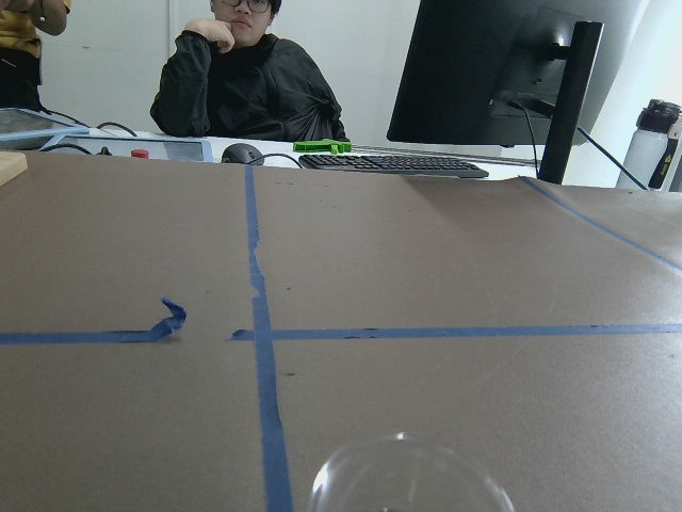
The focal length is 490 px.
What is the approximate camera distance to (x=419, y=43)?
678mm

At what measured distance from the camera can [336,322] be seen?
31.2 centimetres

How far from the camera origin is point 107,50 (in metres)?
2.218

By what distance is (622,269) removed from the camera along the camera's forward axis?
458 mm

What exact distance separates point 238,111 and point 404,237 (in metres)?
1.036

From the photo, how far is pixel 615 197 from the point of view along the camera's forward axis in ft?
2.375

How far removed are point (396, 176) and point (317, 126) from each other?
897 mm

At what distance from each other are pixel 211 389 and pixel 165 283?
117 millimetres

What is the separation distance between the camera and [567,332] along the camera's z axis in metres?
0.336

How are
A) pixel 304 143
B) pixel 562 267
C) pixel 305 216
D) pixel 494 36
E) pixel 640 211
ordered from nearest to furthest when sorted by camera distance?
pixel 562 267, pixel 305 216, pixel 640 211, pixel 494 36, pixel 304 143

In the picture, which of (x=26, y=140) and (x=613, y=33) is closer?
(x=613, y=33)

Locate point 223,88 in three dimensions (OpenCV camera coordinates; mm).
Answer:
(-330, -462, 1369)

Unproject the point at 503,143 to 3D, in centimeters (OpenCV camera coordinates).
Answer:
(28.0, -19.3, 85.6)

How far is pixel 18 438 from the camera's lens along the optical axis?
200mm

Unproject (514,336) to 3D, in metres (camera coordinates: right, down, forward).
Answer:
(0.112, 0.054, 0.322)

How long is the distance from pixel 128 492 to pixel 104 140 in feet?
3.123

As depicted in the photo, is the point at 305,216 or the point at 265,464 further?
the point at 305,216

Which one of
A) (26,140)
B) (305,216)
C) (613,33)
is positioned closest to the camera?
(305,216)

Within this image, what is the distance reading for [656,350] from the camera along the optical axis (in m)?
0.328

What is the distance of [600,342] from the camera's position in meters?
0.328

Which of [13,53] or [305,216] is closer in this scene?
[305,216]

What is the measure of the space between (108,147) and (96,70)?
1.596 metres

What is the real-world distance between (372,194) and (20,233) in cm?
35.6
